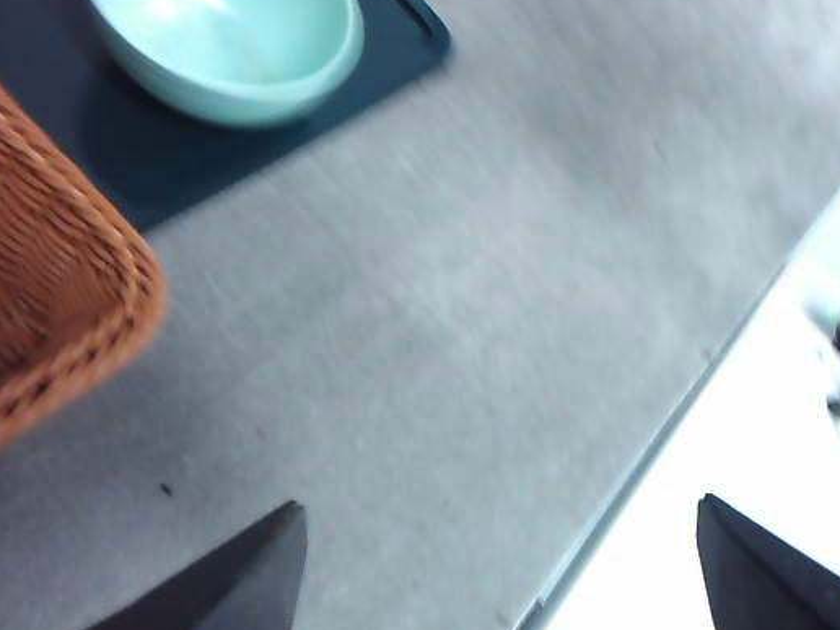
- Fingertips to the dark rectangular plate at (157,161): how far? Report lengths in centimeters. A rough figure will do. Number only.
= 30
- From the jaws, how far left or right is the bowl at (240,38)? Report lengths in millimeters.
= left: 142
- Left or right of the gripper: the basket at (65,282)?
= left
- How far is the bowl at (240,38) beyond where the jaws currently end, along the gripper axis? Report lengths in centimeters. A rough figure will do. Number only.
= 33
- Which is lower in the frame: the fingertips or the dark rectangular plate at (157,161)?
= the fingertips
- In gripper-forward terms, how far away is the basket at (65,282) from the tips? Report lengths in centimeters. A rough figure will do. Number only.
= 17
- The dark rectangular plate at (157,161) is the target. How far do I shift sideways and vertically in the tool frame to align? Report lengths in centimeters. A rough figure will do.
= left: 17, then up: 3
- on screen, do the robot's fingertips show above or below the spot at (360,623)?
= above
